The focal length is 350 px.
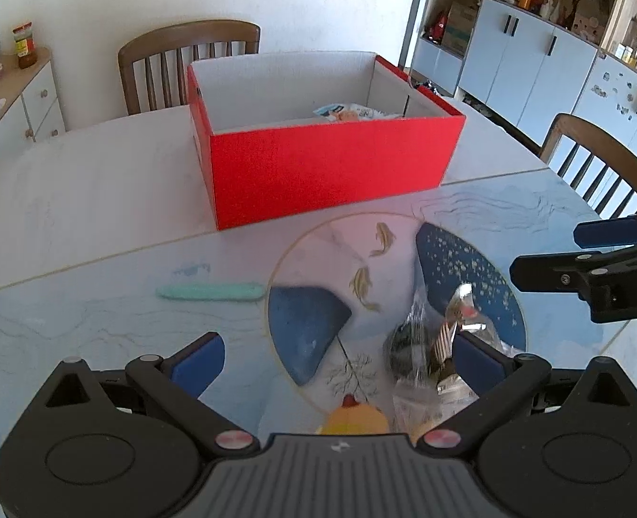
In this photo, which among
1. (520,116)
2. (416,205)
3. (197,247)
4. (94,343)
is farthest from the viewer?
(520,116)

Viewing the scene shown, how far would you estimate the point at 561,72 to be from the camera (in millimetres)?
1539

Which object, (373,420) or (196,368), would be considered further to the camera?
(373,420)

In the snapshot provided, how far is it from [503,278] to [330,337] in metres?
0.200

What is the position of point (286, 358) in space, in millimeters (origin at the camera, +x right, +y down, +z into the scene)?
(-25, 76, 263)

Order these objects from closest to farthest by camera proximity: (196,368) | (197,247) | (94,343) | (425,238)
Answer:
(196,368)
(94,343)
(197,247)
(425,238)

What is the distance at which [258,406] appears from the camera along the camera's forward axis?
234 mm

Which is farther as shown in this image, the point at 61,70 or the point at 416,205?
the point at 61,70

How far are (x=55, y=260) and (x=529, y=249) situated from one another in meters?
0.533

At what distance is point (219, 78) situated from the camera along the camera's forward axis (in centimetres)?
40.6

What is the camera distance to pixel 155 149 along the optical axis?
1.397ft

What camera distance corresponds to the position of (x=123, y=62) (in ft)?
2.486

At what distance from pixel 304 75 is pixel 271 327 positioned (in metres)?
0.357

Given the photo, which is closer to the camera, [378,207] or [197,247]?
[197,247]

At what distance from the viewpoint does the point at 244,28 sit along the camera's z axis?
906 mm

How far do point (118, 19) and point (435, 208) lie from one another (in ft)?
3.481

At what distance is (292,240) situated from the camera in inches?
13.53

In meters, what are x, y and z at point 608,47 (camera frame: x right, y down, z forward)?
(1.618, -1.195, 1.206)

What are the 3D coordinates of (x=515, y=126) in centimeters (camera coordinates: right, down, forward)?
(134.6, -90.8, 203.9)

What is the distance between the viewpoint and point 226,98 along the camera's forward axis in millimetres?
432

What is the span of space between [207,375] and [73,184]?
0.396m

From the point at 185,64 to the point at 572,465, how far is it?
1.198m

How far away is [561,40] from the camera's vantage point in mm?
1439
